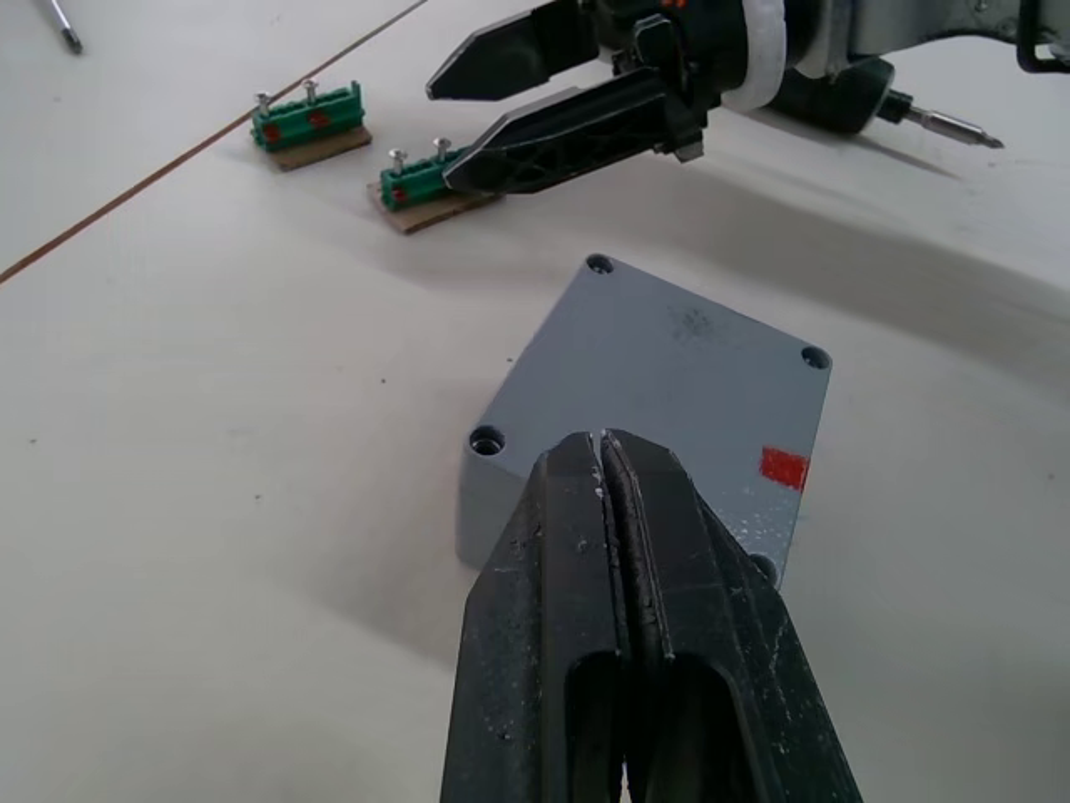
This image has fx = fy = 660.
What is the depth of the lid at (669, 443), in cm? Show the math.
True span ~ 7.4 cm
Edges: (492, 400), (806, 477)
Apparent span = sqrt((806 - 492)**2 + (477 - 400)**2) = 323 px
Depth = focal length * true span / apparent span = 660 * 7.4 / 323 = 15.1 cm
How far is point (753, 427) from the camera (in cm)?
15.7
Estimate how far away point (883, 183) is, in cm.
34.1
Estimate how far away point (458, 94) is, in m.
0.28
